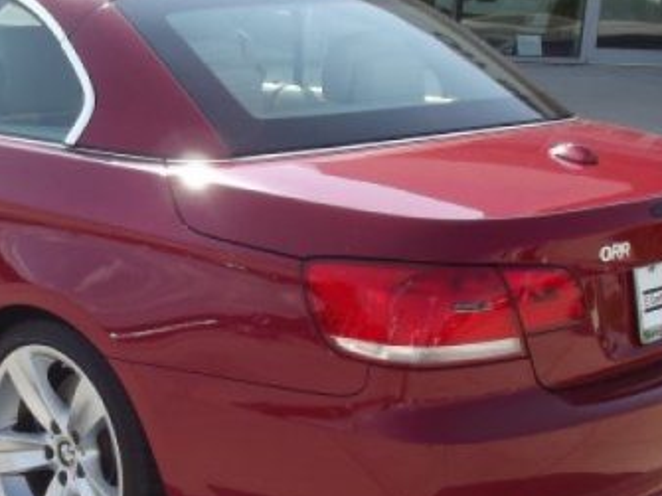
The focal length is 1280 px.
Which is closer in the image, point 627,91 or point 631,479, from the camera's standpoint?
point 631,479

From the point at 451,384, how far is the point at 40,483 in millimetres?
1261

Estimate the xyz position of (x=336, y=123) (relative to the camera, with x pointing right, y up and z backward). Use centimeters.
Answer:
(1, 29, -304)

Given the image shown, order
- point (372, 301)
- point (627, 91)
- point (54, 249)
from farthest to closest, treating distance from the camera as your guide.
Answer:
point (627, 91) → point (54, 249) → point (372, 301)

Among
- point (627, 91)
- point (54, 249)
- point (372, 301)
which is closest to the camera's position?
point (372, 301)

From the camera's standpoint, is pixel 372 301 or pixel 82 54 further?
pixel 82 54

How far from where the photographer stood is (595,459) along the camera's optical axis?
2.62 m

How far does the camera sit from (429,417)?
2425 millimetres

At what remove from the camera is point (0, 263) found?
9.81 ft

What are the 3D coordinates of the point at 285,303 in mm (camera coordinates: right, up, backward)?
(-89, -107, -2488)

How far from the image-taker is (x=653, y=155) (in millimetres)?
3192

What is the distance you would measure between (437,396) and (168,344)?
578 millimetres

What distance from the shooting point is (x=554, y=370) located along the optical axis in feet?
8.47

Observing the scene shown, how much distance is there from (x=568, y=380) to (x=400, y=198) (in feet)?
1.62

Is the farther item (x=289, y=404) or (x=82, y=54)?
(x=82, y=54)

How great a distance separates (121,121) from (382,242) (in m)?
0.79

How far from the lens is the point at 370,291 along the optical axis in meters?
2.43

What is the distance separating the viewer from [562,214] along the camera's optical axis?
2.59 metres

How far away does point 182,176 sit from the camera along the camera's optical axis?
273cm

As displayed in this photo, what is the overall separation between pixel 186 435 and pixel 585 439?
80 cm

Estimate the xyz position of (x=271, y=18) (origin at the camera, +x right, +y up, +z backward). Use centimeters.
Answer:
(-16, 59, -337)

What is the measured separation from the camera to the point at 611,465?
2666mm

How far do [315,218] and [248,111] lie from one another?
513 millimetres
